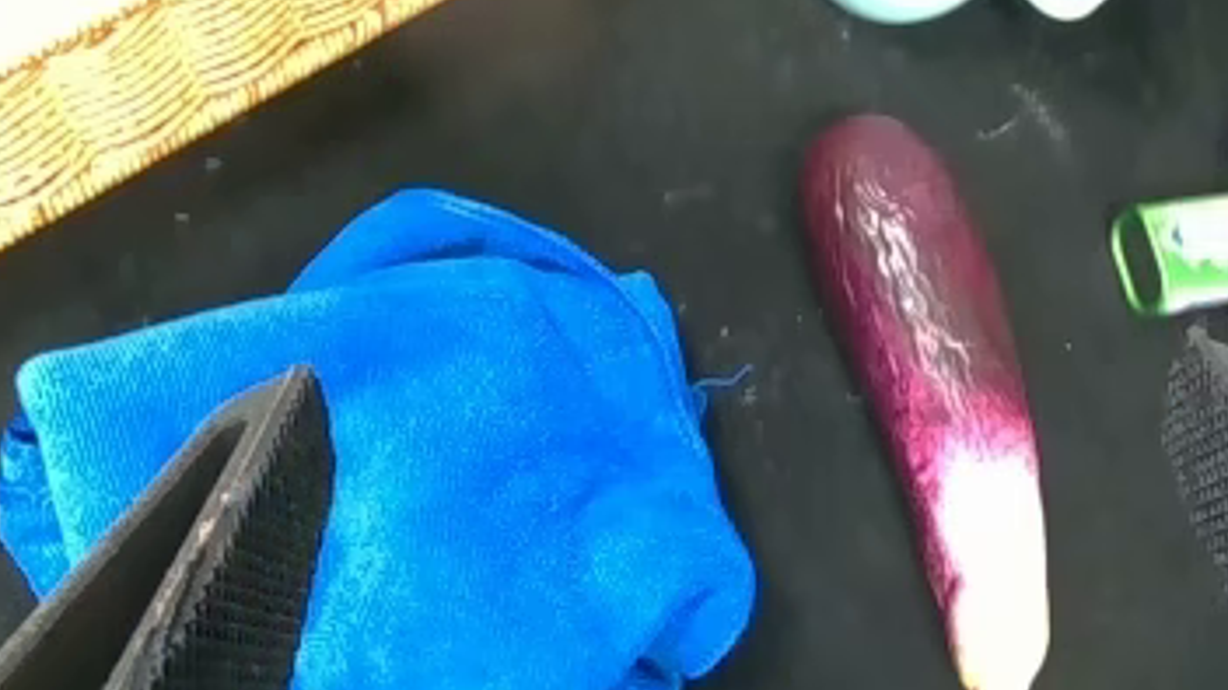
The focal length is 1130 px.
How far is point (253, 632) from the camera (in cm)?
9.8
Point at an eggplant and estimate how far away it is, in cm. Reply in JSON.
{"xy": [900, 260], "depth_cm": 28.8}
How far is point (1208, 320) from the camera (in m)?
0.334
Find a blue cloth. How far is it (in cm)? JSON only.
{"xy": [533, 579], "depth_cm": 24.5}
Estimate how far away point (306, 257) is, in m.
0.303
